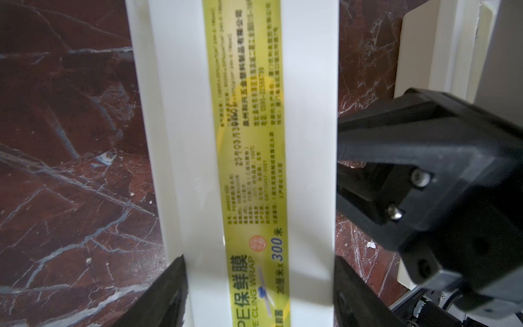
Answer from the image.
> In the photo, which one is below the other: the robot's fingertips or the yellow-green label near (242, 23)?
The robot's fingertips.
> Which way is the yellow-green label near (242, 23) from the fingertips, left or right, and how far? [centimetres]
Left by 0.7 centimeters.
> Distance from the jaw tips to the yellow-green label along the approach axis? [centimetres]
2.5 centimeters.
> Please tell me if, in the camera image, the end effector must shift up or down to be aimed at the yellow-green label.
Up.
